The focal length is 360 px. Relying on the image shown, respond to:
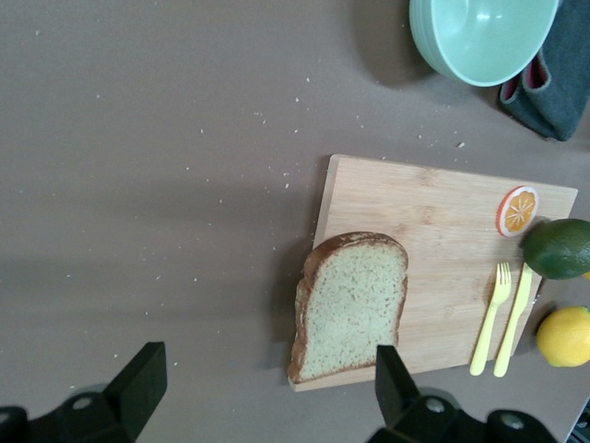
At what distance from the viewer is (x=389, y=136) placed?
0.317 m

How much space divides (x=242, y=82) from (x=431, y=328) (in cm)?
32.6

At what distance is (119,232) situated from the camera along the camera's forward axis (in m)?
0.260

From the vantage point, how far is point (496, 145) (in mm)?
367

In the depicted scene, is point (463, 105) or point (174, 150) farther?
point (463, 105)

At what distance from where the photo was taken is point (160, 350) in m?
0.146

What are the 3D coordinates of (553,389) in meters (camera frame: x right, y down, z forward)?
(0.419, 0.272, 0.579)

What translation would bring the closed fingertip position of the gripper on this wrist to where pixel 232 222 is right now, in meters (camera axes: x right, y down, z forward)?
(-0.042, -0.060, 0.126)

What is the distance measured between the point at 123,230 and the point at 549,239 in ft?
1.333

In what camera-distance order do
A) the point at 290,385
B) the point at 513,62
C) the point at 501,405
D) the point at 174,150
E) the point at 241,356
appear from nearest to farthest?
the point at 174,150, the point at 513,62, the point at 241,356, the point at 290,385, the point at 501,405

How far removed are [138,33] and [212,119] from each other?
69mm

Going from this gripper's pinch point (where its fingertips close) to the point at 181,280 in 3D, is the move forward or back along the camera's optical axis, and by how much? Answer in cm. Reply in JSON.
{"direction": "forward", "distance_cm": 12.5}

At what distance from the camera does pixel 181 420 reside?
13.06 inches

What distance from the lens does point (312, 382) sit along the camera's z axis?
1.179 ft

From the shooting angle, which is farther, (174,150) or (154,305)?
(154,305)

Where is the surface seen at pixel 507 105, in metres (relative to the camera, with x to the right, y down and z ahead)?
(0.203, -0.114, 0.343)

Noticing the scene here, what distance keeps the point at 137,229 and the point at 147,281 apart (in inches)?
1.71

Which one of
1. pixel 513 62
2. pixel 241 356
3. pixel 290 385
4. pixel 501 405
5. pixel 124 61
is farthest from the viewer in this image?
pixel 501 405

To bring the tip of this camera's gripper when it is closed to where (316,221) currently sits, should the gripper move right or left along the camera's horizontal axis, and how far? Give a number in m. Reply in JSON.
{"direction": "right", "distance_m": 0.028}

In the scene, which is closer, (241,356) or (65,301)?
(65,301)

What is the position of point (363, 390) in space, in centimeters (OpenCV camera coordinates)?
(7.7, 19.5, 41.2)

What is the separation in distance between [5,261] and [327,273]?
0.232 m

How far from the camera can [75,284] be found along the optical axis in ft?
0.853

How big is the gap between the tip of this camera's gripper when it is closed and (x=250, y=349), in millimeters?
185

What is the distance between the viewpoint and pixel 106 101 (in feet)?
0.761

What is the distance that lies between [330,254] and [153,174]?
150 mm

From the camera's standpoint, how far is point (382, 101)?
30.3cm
